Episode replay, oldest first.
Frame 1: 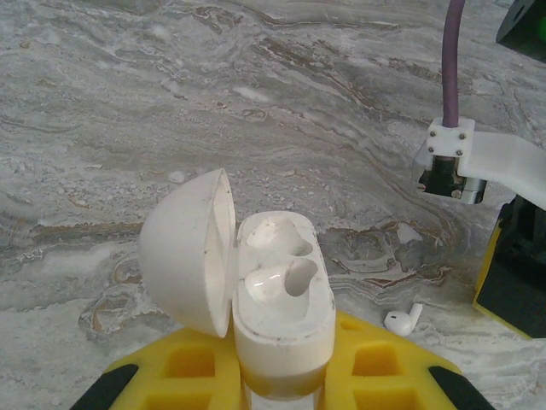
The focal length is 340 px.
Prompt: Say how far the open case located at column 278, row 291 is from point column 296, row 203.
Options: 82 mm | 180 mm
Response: 180 mm

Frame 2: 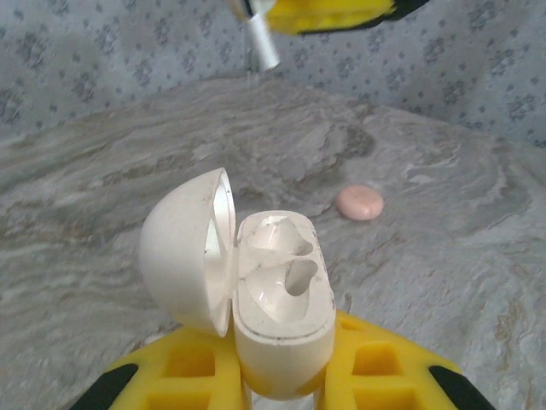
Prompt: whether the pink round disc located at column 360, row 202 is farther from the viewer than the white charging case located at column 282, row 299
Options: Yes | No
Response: Yes

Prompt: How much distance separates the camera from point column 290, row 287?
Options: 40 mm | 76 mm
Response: 76 mm

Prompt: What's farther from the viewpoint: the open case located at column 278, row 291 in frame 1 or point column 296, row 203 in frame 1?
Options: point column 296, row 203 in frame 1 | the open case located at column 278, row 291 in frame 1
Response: point column 296, row 203 in frame 1

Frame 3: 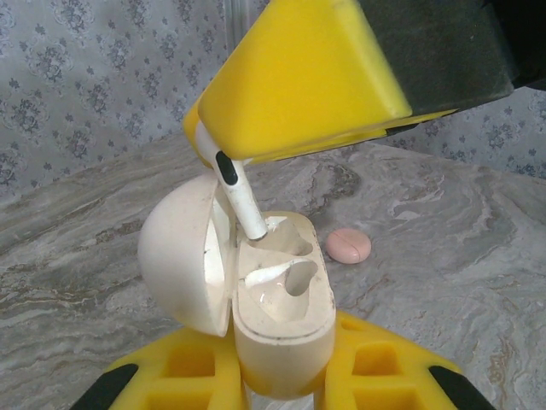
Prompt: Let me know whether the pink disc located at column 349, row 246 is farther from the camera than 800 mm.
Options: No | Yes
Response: No

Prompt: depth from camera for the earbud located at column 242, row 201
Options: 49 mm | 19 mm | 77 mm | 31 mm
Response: 77 mm

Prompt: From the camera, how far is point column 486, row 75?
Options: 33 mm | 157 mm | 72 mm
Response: 72 mm

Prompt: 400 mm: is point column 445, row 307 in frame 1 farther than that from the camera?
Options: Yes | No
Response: No

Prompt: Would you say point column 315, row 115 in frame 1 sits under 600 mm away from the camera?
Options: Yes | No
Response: Yes

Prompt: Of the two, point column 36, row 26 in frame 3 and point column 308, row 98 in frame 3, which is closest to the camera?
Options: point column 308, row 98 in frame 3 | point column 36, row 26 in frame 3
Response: point column 308, row 98 in frame 3

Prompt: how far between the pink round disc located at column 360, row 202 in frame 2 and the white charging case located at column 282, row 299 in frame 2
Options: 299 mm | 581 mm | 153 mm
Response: 299 mm

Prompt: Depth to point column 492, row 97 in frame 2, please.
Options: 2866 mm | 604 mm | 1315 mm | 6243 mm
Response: 604 mm

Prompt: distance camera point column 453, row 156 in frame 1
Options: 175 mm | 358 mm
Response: 175 mm

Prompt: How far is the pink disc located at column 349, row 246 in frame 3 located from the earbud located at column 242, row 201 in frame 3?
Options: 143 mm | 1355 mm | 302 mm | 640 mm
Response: 302 mm

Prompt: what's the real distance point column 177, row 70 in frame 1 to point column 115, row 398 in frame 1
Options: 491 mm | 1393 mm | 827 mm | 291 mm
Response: 291 mm

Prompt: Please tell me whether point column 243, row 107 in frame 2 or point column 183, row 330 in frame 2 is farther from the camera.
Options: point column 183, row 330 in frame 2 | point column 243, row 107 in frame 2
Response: point column 243, row 107 in frame 2

